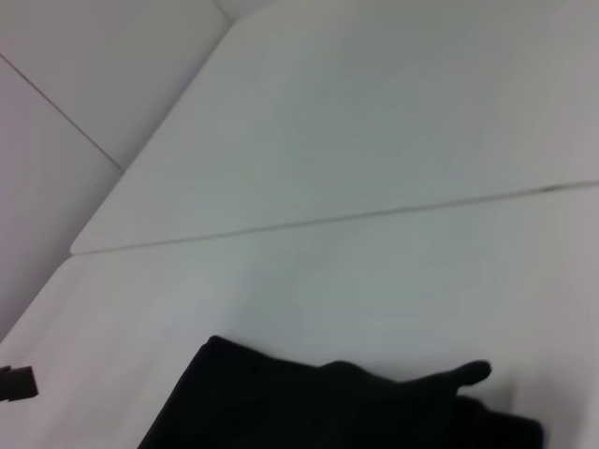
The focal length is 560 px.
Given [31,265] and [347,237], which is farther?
[31,265]

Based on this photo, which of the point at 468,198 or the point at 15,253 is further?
the point at 15,253

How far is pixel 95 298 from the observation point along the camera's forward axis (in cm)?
67.3

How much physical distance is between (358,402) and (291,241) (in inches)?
7.86

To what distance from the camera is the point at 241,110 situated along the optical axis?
80.3cm

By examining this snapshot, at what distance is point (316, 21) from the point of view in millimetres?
863

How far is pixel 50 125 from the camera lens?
34.73 inches

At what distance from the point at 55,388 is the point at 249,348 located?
0.893 feet

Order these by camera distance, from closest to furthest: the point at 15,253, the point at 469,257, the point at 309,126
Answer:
the point at 469,257
the point at 309,126
the point at 15,253

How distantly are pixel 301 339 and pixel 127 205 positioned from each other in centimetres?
48.9

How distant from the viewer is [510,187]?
39.4 cm

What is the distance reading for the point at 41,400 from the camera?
586 millimetres

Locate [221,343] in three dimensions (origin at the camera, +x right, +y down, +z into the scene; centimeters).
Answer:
(-6.6, 9.3, 44.9)

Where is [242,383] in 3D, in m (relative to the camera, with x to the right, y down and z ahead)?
(-0.045, 0.114, 0.412)

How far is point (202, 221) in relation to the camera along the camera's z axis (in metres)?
0.643

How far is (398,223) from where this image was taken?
0.439 meters

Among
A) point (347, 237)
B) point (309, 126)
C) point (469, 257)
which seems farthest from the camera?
point (309, 126)

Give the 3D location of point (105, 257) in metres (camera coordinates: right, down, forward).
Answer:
(-0.259, 0.041, 0.740)

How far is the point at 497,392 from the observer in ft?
0.986

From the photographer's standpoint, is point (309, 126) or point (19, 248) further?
point (19, 248)

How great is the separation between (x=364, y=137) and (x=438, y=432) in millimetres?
325

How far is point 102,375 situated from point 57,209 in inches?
16.65

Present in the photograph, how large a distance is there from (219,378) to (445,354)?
18.0 centimetres
